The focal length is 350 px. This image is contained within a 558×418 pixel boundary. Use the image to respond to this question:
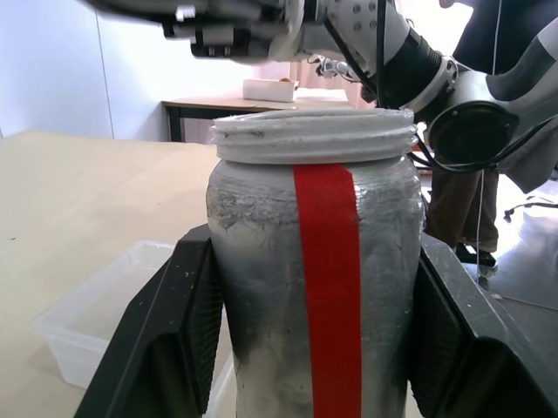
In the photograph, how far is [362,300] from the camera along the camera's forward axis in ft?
0.21

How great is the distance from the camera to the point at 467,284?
0.214 feet

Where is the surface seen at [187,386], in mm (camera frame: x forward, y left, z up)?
(65, 17, -34)

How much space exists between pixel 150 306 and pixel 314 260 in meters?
0.03

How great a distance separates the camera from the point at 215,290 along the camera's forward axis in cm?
7.8

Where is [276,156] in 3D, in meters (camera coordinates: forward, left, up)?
(0.062, 0.000, 0.010)

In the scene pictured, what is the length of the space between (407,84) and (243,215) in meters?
0.26

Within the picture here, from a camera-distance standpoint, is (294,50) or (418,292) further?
(294,50)

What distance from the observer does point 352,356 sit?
2.58 inches

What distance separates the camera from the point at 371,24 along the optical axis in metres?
0.25

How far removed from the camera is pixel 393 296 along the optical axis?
0.214 feet

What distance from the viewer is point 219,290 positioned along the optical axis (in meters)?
0.08

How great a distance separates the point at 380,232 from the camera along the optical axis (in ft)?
0.20

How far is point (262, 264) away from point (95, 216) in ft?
1.49

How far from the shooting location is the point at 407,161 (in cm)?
6.9

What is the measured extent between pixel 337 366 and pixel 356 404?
0.01 meters

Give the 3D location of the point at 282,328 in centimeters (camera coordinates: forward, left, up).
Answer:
(6.6, -0.1, -2.3)

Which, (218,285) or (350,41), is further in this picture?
(350,41)

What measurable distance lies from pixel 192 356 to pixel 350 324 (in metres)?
0.03

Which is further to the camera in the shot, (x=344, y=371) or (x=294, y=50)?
(x=294, y=50)
